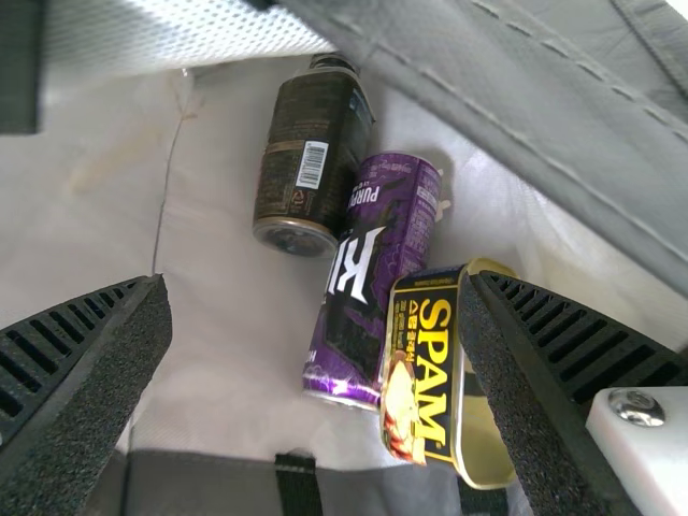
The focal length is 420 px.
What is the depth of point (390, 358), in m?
0.223
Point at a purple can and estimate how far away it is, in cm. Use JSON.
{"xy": [376, 275], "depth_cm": 23.6}
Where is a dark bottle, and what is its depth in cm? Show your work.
Location: (315, 156)
Endpoints: (268, 140), (358, 166)
Size in the image = sqrt((358 - 268)^2 + (166 - 140)^2) = 94 px
Real size: about 6.7 cm
Distance from the camera = focal length * real size / size in the image = 420 * 6.7 / 94 = 29.9 cm
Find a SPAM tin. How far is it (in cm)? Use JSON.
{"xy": [430, 372], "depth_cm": 20.7}
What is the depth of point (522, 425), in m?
0.076
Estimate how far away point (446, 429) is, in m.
0.195
